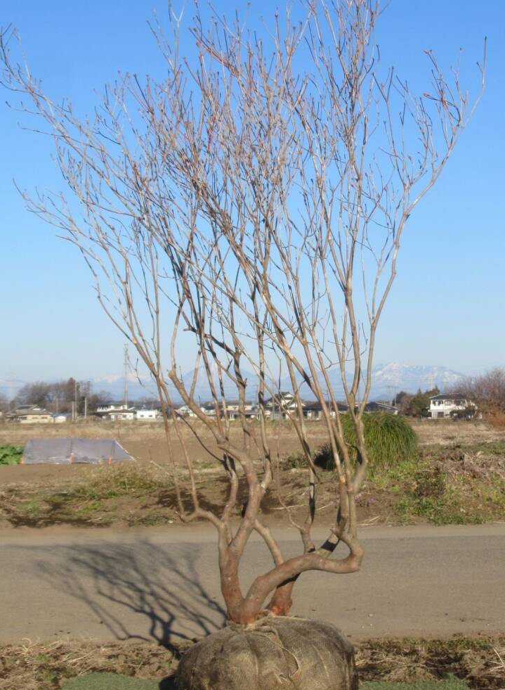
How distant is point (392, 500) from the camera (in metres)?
11.8

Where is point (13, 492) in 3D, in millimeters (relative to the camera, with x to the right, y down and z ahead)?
(-3580, 2210, 13316)

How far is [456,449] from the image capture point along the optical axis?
15031 mm

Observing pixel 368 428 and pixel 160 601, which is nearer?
pixel 160 601

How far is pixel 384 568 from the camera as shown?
8.55m

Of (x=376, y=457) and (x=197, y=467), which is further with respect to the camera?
(x=197, y=467)

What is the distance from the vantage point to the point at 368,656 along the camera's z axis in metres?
5.72

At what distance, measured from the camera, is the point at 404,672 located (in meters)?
5.28

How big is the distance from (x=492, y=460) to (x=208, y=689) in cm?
926

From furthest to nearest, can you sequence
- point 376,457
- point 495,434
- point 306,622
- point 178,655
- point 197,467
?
1. point 495,434
2. point 197,467
3. point 376,457
4. point 178,655
5. point 306,622

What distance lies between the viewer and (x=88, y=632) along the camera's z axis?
6.47 m

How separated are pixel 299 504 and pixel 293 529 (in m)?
0.58

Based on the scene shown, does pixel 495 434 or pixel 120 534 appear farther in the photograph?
pixel 495 434

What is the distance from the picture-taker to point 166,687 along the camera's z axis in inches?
202

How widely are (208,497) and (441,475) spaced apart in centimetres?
324

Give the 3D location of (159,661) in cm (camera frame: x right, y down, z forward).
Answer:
(-59, 200, 565)

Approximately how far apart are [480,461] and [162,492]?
180 inches

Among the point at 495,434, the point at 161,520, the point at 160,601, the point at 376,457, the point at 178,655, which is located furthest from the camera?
the point at 495,434

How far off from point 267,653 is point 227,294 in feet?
6.10

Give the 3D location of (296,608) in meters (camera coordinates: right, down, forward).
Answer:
(0.35, 2.11, 7.12)

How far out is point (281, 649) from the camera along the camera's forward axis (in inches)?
171

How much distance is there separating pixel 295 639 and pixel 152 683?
122 cm

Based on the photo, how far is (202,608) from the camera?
7221 mm
